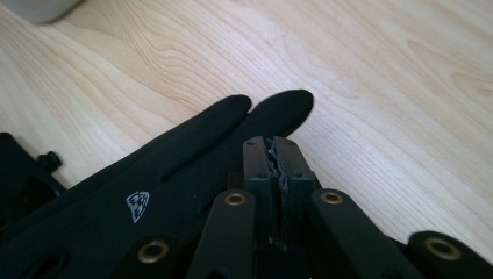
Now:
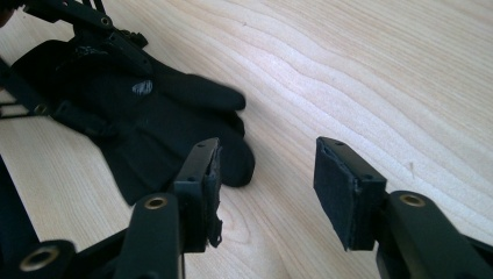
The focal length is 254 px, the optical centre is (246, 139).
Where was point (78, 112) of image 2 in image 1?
moved
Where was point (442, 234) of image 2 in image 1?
on the gripper
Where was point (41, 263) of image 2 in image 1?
on the gripper
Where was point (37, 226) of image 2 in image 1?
out of view
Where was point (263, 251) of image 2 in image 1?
out of view
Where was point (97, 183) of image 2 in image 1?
out of view
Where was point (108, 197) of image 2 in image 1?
out of view
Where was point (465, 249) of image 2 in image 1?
on the gripper
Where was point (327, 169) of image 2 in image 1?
on the gripper
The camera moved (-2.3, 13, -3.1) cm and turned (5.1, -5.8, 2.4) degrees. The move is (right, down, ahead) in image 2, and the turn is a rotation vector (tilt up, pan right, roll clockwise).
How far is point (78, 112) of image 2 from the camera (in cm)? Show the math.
Same point in image 1: it moved, so can't triangulate
Estimated depth ~ 18.8 cm
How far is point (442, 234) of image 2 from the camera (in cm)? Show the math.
Same point in image 1: it moves with the camera, so can't triangulate
Estimated depth ~ 5.5 cm
